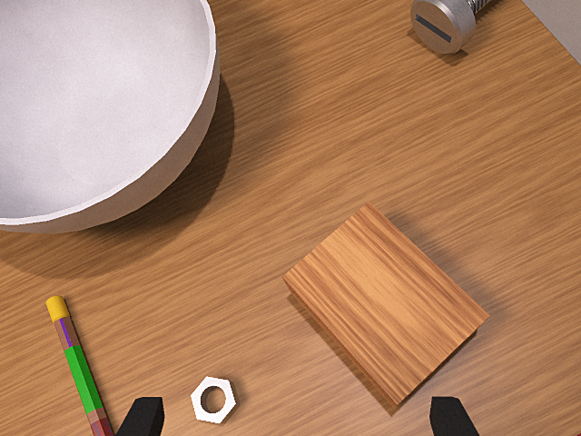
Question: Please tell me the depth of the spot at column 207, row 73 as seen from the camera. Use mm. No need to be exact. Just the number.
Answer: 247

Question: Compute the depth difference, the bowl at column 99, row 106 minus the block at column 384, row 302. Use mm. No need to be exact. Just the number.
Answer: 99

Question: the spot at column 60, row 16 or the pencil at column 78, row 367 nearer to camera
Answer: pencil at column 78, row 367

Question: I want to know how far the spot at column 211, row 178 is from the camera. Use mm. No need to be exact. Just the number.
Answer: 305

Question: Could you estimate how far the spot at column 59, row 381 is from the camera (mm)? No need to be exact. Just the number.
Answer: 272

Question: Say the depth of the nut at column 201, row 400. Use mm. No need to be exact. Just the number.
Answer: 251

